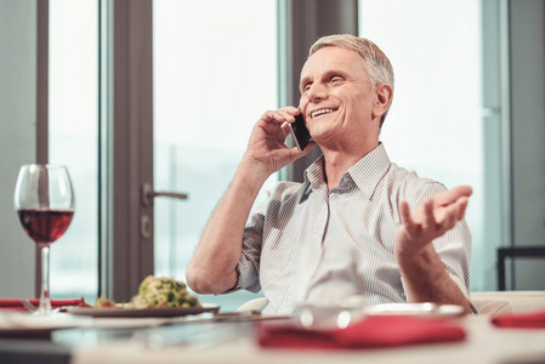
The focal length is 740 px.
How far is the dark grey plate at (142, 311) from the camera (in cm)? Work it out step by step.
Edges: (69, 313), (218, 310)
True span: about 22.2 cm
Apparent span = sqrt((218 - 69)^2 + (313 - 310)^2) = 149 px
Depth = focal length * true span / apparent span = 740 * 22.2 / 149 = 110.3 cm
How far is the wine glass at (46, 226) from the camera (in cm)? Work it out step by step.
Edges: (44, 164), (44, 313)
True span: about 24.7 cm
Apparent span = 313 - 164 = 149 px
Depth = focal length * true span / apparent span = 740 * 24.7 / 149 = 122.7 cm
